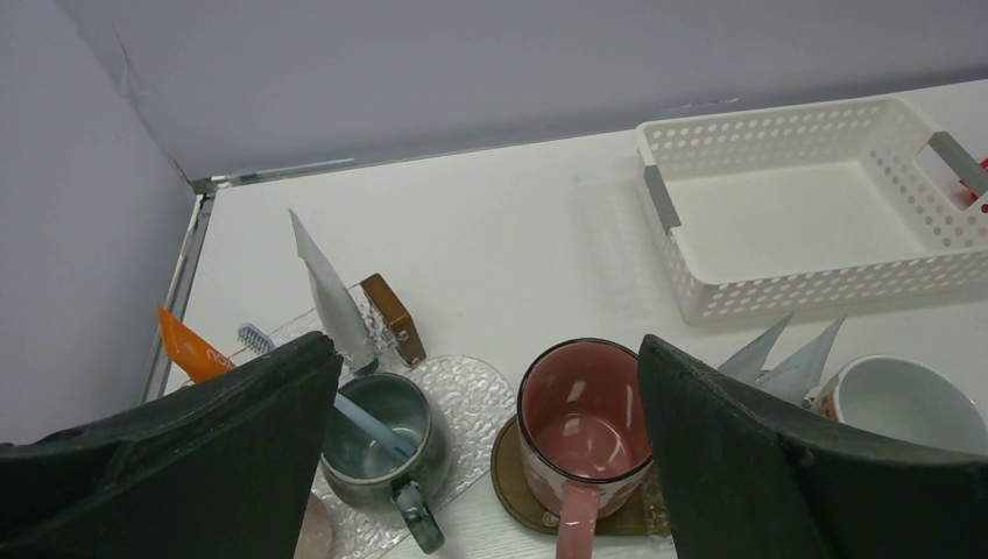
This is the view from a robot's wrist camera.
What's the distance to the pink handle from the camera position (mm)? Return JSON.
Answer:
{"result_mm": 268}
What's the distance to the maroon mug from the camera position (mm)? Return JSON.
Answer:
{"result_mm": 380}
State whether the pink handle appears left or right of the gripper. Return JSON.
Answer:
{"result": "right"}
